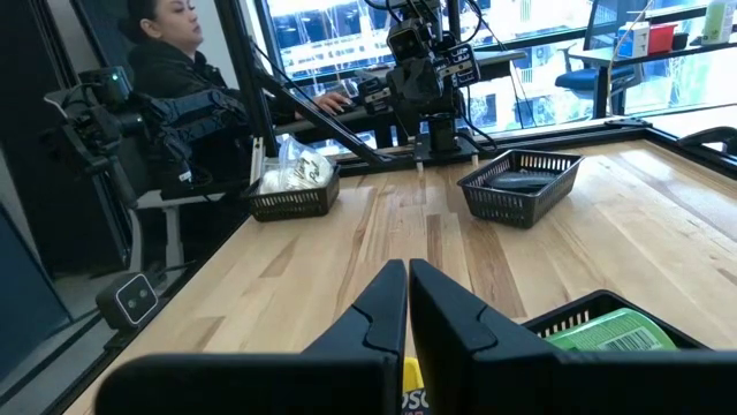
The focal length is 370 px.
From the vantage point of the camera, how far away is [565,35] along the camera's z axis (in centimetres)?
321.4

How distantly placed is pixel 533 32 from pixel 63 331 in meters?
3.911

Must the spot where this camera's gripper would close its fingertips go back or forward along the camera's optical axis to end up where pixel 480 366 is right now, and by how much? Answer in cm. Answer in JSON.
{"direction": "back", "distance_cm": 5.5}

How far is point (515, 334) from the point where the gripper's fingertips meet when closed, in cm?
4.8

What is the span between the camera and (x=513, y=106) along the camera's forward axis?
134.61 inches

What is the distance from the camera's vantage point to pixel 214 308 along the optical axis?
16.72 inches

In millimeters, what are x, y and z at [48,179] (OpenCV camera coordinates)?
(-1947, -170, 2196)

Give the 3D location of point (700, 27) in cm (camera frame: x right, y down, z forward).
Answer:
(173.6, -97.0, 199.5)

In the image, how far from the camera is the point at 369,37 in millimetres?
3314

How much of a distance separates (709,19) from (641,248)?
90.38 inches

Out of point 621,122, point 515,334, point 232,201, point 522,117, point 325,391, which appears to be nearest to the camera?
point 325,391

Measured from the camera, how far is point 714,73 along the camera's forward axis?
3.144 m

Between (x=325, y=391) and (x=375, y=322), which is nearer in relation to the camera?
(x=325, y=391)

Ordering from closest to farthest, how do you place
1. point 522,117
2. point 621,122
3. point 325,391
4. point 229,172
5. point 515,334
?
point 325,391 → point 515,334 → point 621,122 → point 229,172 → point 522,117

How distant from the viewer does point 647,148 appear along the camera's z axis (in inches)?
25.33

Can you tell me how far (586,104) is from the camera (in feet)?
10.634

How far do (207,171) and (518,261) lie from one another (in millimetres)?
753

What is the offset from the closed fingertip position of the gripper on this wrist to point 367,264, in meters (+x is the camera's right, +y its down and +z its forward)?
(-0.022, 0.050, 0.346)

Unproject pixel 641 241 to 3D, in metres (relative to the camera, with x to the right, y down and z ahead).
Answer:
(0.287, 0.036, 0.402)

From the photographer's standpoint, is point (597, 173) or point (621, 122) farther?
point (621, 122)

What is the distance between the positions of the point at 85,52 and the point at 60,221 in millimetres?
1066

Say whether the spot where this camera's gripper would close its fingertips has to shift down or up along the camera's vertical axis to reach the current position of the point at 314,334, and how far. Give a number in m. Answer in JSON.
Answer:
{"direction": "down", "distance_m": 0.102}

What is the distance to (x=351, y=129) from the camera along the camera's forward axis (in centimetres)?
110.4

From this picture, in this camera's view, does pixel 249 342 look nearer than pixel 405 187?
Yes

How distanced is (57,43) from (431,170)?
2.590 m

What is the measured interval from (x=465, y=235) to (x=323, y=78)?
3358 millimetres

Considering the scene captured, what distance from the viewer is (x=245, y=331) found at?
37.7 cm
